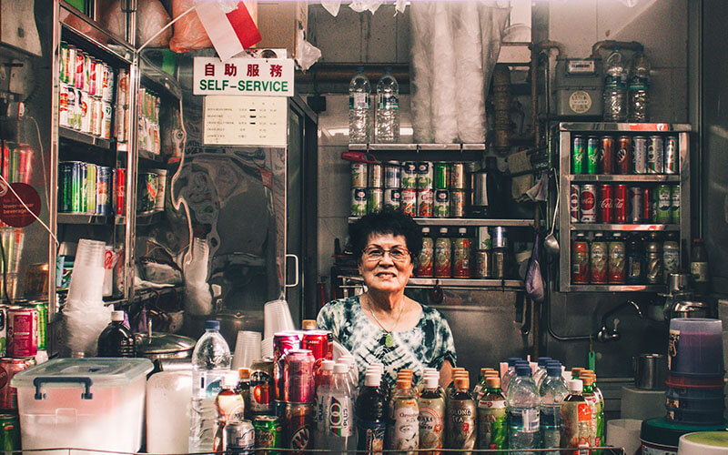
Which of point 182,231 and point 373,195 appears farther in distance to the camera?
point 373,195

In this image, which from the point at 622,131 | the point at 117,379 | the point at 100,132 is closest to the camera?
the point at 117,379

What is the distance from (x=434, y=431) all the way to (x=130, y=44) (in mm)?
2400

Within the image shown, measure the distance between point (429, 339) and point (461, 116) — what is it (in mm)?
1964

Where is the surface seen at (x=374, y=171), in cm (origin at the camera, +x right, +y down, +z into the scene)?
(7, -37, 432)

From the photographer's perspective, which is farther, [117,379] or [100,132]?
[100,132]

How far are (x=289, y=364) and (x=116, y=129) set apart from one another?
1.83m

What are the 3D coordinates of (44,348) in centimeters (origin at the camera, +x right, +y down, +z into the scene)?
(-118, 45, 245)

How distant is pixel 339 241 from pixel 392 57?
4.57 ft

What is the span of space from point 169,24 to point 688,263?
3272 mm

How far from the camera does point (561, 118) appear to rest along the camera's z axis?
442cm

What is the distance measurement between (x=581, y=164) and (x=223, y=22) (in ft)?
7.65

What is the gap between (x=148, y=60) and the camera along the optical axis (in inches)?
127

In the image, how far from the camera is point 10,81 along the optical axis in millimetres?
2393

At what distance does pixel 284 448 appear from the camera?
65.4 inches

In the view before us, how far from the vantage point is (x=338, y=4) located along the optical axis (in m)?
2.69

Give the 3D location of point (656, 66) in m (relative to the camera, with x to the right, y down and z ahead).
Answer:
(2.02, -1.11, 4.57)

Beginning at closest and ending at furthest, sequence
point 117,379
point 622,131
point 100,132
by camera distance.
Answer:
point 117,379 < point 100,132 < point 622,131

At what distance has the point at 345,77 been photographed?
471 centimetres

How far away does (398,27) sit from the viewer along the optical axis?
4.82 meters

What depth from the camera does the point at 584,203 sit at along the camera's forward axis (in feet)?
13.5

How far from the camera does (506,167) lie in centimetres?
470

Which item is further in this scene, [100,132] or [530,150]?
[530,150]
